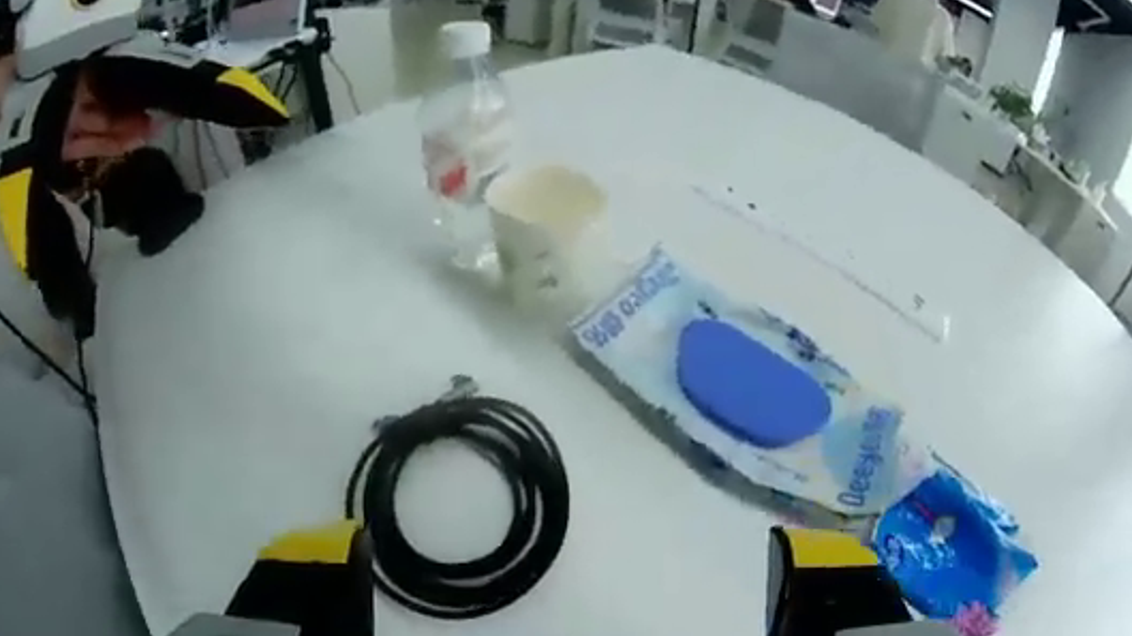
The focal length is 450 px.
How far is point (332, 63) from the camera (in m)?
1.531
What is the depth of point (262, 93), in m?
0.170
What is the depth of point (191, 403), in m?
0.236
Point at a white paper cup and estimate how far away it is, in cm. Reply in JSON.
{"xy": [546, 210], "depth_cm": 26.9}
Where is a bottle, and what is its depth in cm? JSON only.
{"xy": [465, 116], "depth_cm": 24.7}
